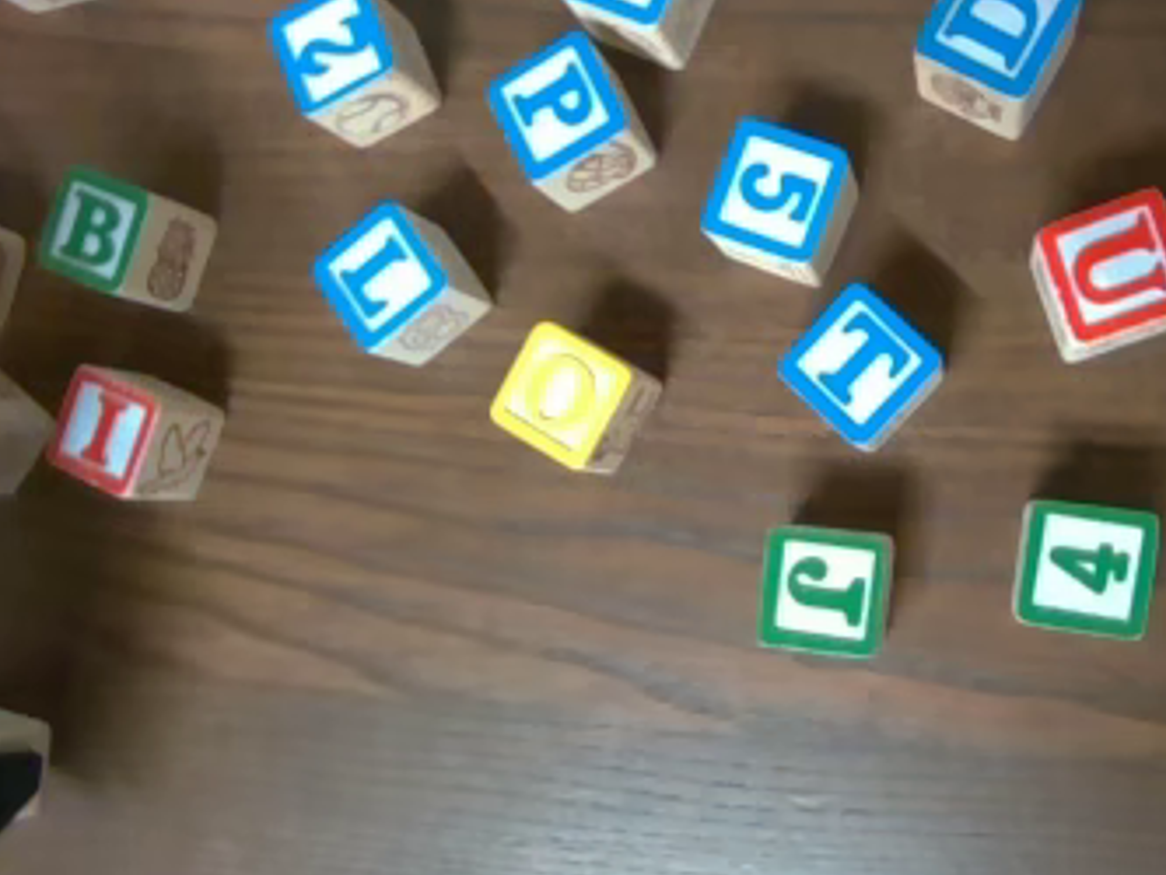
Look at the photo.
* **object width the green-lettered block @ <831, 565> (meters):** 0.03
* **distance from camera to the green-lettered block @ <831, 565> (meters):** 0.28
